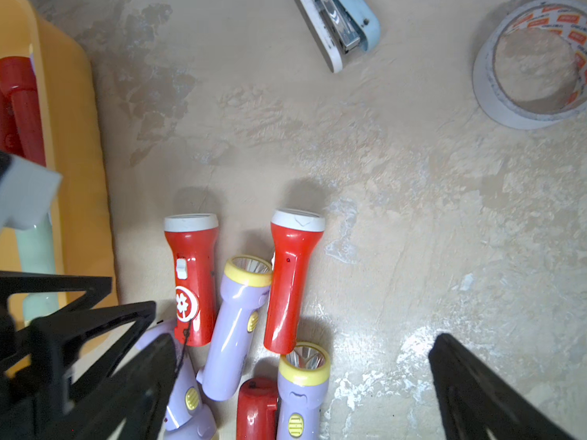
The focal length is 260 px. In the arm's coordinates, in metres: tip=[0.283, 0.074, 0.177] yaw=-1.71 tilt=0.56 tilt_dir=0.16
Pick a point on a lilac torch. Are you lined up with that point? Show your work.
Lilac torch: at (248, 272)
Spot straight below the gripper: (337, 272)
Gap right in the image ≈ -0.076 m
Gap up in the image ≈ 0.003 m
Image right, in the arm's axes = (cos(yaw), sin(yaw)) = (cos(-1.71), sin(-1.71)) = (-0.139, -0.990)
Image up, in the arm's axes = (-sin(yaw), cos(yaw)) = (0.990, -0.139)
Move = gap right * image right + gap up * image up = -0.076 * (-0.139, -0.990) + 0.003 * (0.990, -0.139) = (0.014, 0.075) m
Target = tip + move = (0.283, 0.074) + (0.014, 0.075) = (0.297, 0.149) m
Length of the move = sqrt(0.014^2 + 0.075^2) = 0.076 m
Lined up (within 0.02 m)? 0.076 >= 0.02, so no
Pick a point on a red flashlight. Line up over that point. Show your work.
Red flashlight: at (190, 230)
Spot straight below the gripper: (337, 272)
Gap right in the image ≈ -0.132 m
Gap up in the image ≈ 0.037 m
Image right, in the arm's axes = (cos(yaw), sin(yaw)) = (cos(-1.71), sin(-1.71)) = (-0.139, -0.990)
Image up, in the arm's axes = (-sin(yaw), cos(yaw)) = (0.990, -0.139)
Move = gap right * image right + gap up * image up = -0.132 * (-0.139, -0.990) + 0.037 * (0.990, -0.139) = (0.055, 0.126) m
Target = tip + move = (0.283, 0.074) + (0.055, 0.126) = (0.338, 0.200) m
Length of the move = sqrt(0.055^2 + 0.126^2) = 0.137 m
Lined up before moving (within 0.02 m)? 0.137 >= 0.02, so no
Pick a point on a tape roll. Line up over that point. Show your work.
Tape roll: at (564, 16)
Spot straight below the gripper: (337, 272)
Gap right in the image ≈ 0.186 m
Gap up in the image ≈ 0.201 m
Image right, in the arm's axes = (cos(yaw), sin(yaw)) = (cos(-1.71), sin(-1.71)) = (-0.139, -0.990)
Image up, in the arm's axes = (-sin(yaw), cos(yaw)) = (0.990, -0.139)
Move = gap right * image right + gap up * image up = 0.186 * (-0.139, -0.990) + 0.201 * (0.990, -0.139) = (0.173, -0.212) m
Target = tip + move = (0.283, 0.074) + (0.173, -0.212) = (0.456, -0.138) m
Length of the move = sqrt(0.173^2 + (-0.212)^2) = 0.274 m
Lined up before moving (within 0.02 m)? 0.274 >= 0.02, so no
